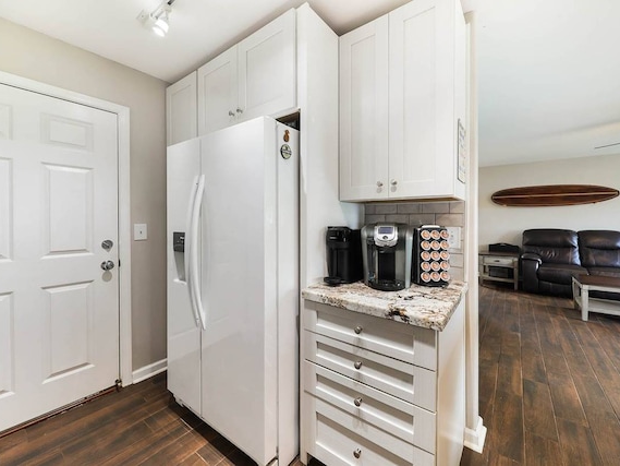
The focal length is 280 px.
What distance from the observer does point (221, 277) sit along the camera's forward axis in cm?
146

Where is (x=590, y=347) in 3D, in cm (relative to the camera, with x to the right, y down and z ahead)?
(278, 113, 258)

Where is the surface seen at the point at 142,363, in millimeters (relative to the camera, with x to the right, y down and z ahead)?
(-1292, 1013, 2217)

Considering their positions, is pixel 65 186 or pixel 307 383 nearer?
pixel 307 383

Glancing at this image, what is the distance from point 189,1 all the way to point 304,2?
596 millimetres

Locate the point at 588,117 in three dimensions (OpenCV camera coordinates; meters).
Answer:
(3.22, -1.33, 2.99)

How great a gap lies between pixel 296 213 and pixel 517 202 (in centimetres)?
560

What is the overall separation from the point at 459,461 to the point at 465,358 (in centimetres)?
48

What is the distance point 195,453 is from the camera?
1.49m

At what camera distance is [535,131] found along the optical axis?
3485 millimetres

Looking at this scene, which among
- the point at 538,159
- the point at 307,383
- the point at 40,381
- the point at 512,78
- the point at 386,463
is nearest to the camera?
the point at 386,463

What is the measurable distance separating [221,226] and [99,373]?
1.53m

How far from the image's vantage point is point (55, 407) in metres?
1.83

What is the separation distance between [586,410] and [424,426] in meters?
1.63

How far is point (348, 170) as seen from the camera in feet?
5.13

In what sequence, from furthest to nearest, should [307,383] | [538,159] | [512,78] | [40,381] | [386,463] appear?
[538,159] → [512,78] → [40,381] → [307,383] → [386,463]

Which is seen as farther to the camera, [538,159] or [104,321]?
[538,159]

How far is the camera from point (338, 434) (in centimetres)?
125

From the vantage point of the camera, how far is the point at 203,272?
1548 mm

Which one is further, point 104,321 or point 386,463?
point 104,321

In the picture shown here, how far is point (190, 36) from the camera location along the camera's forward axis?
5.68ft

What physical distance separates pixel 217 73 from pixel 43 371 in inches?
85.3

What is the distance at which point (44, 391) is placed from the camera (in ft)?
5.90
